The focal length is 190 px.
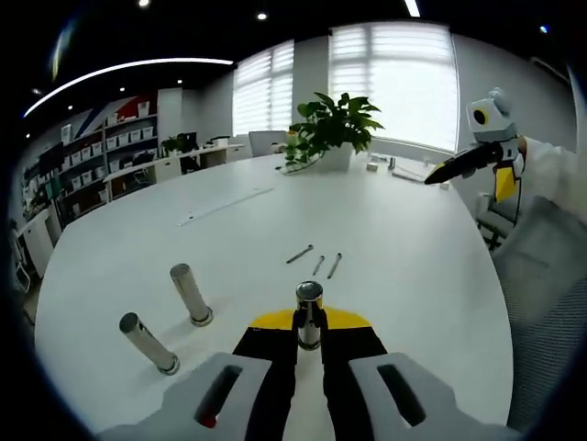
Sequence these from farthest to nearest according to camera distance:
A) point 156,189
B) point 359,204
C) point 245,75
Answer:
point 245,75 → point 156,189 → point 359,204

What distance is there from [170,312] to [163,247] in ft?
0.508

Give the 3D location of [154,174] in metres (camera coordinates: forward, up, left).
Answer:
(1.987, 0.683, 2.060)

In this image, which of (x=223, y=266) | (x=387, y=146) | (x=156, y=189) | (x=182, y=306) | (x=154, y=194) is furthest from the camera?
(x=387, y=146)

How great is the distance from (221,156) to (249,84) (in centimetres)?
166.0

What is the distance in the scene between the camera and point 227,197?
1.613 feet

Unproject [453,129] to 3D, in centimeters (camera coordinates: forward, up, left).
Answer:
(154.3, 109.0, -169.3)

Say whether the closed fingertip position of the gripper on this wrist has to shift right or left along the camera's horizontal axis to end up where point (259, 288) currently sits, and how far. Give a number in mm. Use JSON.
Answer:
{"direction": "left", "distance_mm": 57}

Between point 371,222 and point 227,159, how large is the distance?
298.7 centimetres

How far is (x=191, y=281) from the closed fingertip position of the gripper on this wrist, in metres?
0.105

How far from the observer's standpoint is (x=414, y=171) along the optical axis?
97.5 centimetres

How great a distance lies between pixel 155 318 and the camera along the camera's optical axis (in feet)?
0.483

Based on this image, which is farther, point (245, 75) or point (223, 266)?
point (245, 75)

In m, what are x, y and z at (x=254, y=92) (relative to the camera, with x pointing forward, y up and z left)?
(2.988, 2.509, 0.976)

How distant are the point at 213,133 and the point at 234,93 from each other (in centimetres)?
123.9

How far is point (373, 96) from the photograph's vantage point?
6.347 feet

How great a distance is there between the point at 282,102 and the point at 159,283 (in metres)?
3.316

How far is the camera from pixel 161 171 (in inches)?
78.98

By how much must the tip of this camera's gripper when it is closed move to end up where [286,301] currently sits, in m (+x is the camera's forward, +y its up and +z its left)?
(0.079, -0.024, 0.024)

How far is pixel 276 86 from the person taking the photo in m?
2.700

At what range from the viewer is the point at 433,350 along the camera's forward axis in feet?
0.413

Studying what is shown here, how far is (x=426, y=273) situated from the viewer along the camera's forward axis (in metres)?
0.228

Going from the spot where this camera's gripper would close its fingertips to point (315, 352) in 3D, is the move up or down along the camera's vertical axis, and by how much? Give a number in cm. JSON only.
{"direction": "down", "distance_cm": 5.2}

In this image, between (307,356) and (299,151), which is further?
(299,151)

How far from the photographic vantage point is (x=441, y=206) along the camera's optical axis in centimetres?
47.7

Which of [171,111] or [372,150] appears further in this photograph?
[171,111]

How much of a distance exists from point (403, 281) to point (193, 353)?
0.248 m
